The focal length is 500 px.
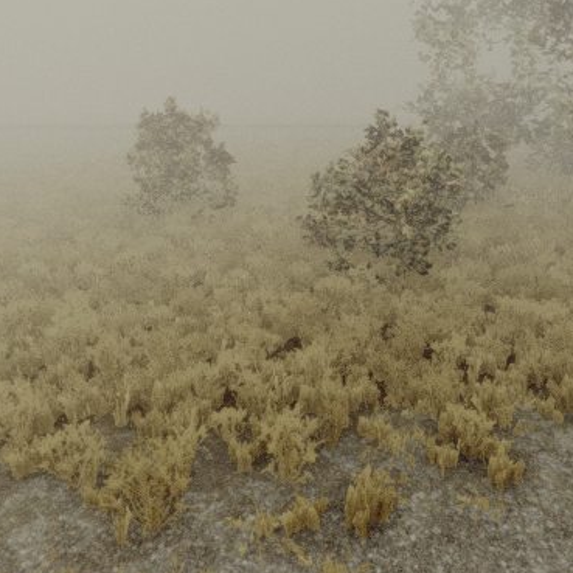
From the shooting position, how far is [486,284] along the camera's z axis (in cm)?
912

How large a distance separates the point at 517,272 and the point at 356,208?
325 centimetres

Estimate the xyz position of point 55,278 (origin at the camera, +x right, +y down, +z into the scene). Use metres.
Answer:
(-4.22, -0.19, 9.13)

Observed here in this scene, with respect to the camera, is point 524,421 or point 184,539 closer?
point 184,539

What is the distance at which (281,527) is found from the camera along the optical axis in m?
4.46

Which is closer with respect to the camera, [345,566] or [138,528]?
[345,566]

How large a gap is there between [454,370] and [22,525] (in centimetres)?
499

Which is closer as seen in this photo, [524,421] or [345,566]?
[345,566]

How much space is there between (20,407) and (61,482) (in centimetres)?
95

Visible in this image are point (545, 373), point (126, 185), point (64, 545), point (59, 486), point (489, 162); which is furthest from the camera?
point (126, 185)

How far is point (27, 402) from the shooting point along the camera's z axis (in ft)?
17.8

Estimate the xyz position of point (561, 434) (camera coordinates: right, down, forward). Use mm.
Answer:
(2995, 1573, 5570)

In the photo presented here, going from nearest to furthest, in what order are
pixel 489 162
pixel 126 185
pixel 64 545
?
1. pixel 64 545
2. pixel 489 162
3. pixel 126 185

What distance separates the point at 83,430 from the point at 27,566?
1.14 m

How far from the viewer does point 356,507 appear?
4424 mm

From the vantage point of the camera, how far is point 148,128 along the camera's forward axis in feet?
42.7

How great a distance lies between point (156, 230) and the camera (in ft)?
41.1

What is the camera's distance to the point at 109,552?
4.24m

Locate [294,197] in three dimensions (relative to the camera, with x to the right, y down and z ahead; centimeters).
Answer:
(25, -283, 1535)

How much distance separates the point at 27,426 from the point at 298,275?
5.25 metres

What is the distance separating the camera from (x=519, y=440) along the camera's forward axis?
5476 mm

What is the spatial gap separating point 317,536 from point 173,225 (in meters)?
8.93

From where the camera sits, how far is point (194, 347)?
6778mm
